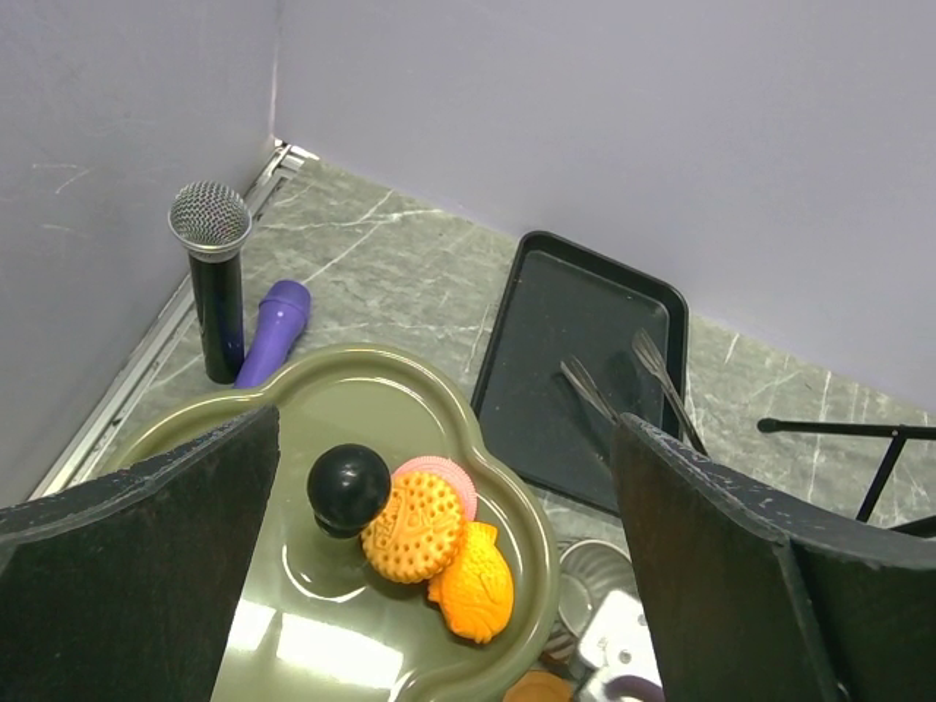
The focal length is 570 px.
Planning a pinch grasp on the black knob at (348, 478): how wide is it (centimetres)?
about 3.0 cm
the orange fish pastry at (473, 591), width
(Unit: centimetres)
about 3.1 cm
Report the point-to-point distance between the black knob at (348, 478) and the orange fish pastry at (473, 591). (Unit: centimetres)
about 8.7 cm
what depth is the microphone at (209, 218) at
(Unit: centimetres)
about 37.8 cm
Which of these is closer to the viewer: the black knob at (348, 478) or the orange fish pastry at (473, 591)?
the black knob
